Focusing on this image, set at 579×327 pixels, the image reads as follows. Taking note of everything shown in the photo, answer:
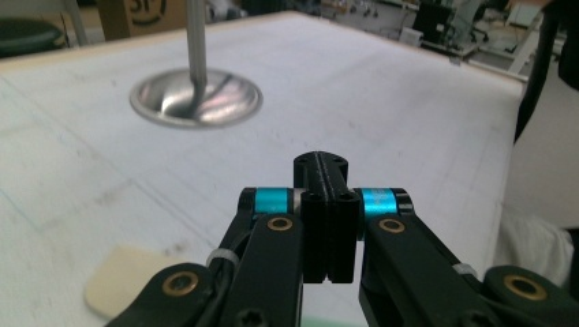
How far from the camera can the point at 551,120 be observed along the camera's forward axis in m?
2.211

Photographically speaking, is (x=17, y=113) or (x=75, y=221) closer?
(x=75, y=221)

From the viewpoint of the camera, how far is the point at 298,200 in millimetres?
85

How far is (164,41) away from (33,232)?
389 millimetres

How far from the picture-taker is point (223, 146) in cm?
27.9

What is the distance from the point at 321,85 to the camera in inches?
16.59

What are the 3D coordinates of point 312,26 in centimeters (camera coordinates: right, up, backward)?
(5.2, 31.9, -68.6)

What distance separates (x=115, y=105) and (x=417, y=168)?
0.318 meters

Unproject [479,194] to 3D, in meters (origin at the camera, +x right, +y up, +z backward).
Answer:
(0.178, -0.029, -0.275)

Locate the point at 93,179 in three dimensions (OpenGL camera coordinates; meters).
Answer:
(-0.150, -0.012, -0.225)

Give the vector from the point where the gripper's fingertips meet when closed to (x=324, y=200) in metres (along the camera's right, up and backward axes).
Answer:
(0.000, -0.003, 0.034)

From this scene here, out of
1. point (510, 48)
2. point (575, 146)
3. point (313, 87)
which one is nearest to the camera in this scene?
point (313, 87)

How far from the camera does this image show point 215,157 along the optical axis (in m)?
0.266

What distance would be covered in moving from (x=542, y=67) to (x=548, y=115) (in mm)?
2471

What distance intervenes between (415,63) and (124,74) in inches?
19.67

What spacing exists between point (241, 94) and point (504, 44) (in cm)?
448.6

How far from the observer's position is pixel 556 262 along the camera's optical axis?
312mm

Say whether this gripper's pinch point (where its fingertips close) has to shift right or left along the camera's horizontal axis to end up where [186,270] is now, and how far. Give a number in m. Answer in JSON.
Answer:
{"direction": "left", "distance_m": 0.030}

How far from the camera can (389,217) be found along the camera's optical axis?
7.4 centimetres

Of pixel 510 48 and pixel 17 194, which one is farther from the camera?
pixel 510 48

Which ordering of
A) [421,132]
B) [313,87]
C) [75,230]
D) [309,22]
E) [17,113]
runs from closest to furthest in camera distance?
1. [75,230]
2. [17,113]
3. [421,132]
4. [313,87]
5. [309,22]

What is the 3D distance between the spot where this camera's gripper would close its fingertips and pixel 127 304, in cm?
12.6

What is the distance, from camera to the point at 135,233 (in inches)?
7.62

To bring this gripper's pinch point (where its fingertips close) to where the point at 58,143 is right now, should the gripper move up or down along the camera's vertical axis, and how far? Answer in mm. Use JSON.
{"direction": "up", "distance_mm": 25}

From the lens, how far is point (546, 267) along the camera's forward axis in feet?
1.017

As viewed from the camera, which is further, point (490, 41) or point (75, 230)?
point (490, 41)

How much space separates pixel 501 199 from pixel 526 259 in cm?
10.1
